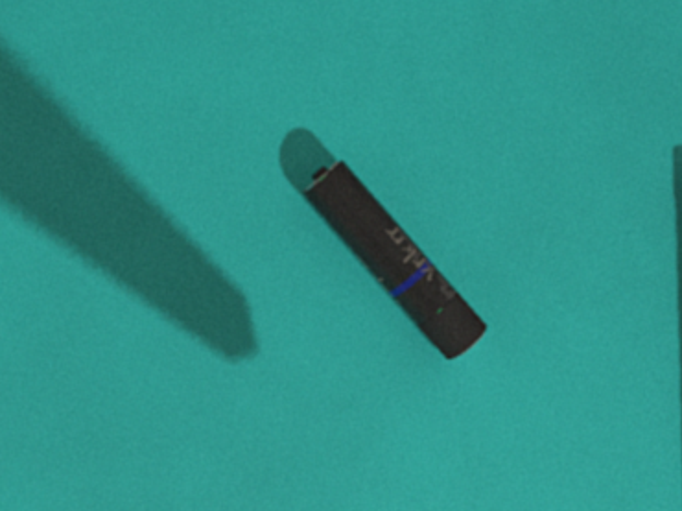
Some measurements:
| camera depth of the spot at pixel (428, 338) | 24 centimetres |
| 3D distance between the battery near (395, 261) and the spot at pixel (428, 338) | 2 centimetres |
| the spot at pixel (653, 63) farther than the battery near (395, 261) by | 4 centimetres |
